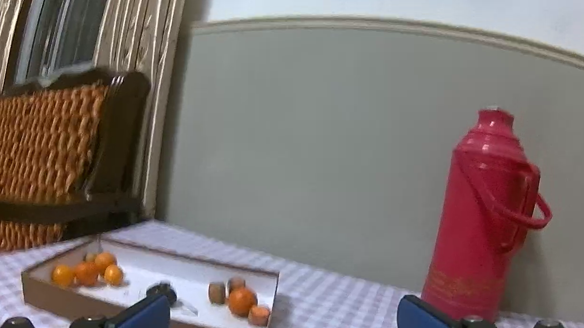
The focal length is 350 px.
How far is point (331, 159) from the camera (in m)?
0.751
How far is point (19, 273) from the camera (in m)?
0.435
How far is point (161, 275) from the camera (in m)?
0.554
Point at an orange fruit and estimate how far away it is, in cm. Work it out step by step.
Pixel: (241, 299)
Endpoints: (232, 313), (249, 289)
Size in pixels = √((249 - 232)² + (313 - 289)²) = 29 px
Physical size ≈ 4.1 cm
Distance from the camera = focal length · physical size / size in pixels = 350 · 4.1 / 29 = 49.5 cm
